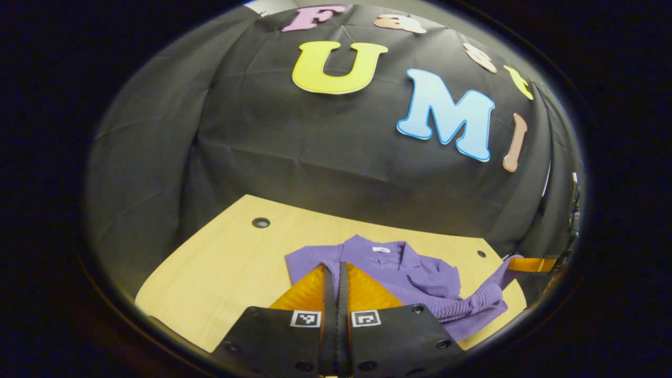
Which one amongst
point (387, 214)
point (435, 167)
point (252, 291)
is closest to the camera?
point (252, 291)

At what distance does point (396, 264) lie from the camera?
17.32 inches

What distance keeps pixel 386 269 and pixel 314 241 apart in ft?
0.77

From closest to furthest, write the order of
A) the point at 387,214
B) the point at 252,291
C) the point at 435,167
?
the point at 252,291 < the point at 435,167 < the point at 387,214

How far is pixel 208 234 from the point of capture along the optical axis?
0.40m

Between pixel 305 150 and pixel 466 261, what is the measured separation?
80.9 cm

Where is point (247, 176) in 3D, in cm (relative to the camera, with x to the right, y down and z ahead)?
(-41.0, -8.7, 70.2)

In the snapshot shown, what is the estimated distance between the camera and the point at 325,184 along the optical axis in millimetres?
646

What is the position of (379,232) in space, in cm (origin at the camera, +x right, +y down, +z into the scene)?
(16.3, 16.9, 59.8)

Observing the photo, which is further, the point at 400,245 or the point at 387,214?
the point at 387,214

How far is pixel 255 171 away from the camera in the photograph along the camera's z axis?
68.7 centimetres

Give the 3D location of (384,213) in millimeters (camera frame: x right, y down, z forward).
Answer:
(191, 91, 640)

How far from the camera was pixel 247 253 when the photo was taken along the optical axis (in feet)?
1.27

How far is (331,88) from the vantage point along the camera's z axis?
0.52m

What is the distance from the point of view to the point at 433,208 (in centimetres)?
57.8

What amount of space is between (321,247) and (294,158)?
394 millimetres

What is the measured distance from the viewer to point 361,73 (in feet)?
1.57

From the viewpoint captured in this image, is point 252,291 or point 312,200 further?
point 312,200

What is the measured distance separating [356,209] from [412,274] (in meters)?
0.36

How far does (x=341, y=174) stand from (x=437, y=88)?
0.55 metres

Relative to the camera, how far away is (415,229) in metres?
0.64

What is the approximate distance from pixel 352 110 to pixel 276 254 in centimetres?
59.1
